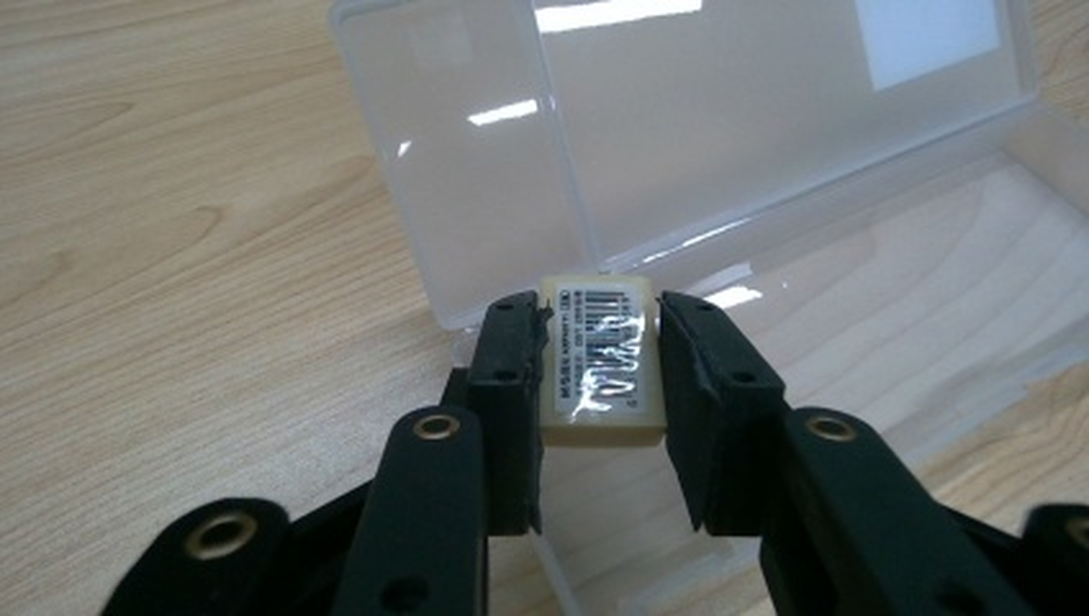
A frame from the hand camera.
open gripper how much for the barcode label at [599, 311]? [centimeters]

1.6 centimeters

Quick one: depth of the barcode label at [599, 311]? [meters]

0.109 meters

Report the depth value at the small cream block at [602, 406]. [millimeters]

94 millimeters

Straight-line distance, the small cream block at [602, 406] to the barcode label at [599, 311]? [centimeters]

2.2 centimeters

